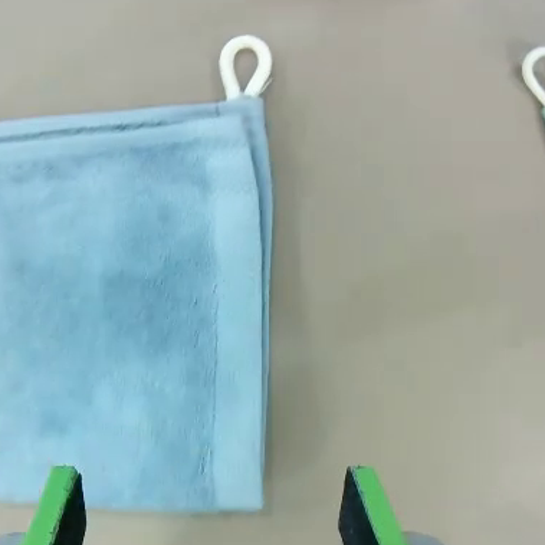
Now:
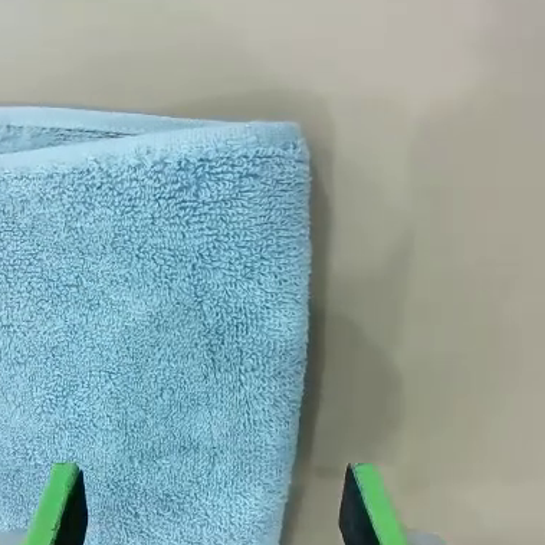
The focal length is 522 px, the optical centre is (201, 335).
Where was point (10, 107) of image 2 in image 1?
out of view
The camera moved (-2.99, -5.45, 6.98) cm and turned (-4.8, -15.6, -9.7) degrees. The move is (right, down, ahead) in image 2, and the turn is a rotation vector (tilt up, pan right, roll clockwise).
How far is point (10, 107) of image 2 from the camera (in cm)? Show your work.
Same point in image 1: out of view, so can't triangulate
Estimated depth ~ 17.7 cm
